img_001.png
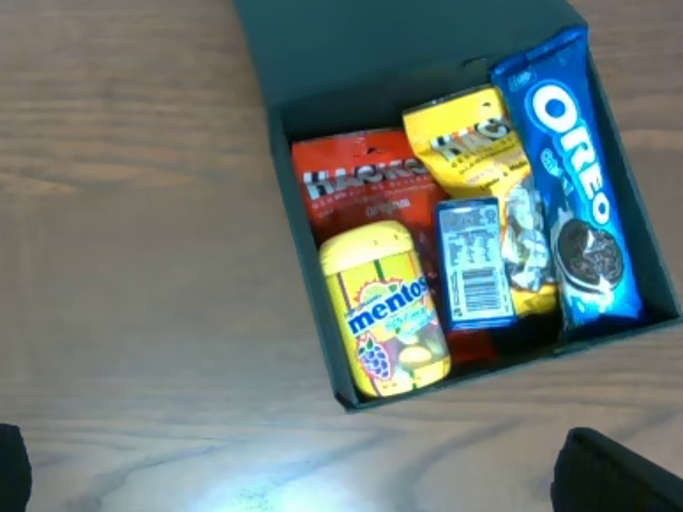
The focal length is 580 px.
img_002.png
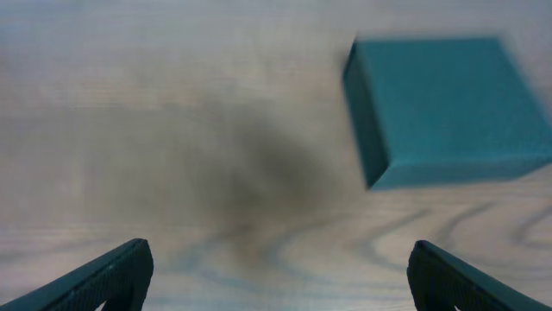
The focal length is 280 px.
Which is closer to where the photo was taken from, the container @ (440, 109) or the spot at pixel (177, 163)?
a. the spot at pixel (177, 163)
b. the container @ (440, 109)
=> b. the container @ (440, 109)
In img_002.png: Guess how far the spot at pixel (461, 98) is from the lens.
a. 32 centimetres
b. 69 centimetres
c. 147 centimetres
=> a. 32 centimetres
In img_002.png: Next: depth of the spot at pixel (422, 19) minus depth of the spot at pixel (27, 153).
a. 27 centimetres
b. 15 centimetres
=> b. 15 centimetres
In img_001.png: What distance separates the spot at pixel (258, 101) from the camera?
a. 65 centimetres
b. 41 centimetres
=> b. 41 centimetres
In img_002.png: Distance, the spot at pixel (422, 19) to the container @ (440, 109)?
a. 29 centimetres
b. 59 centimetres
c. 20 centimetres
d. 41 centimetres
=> a. 29 centimetres
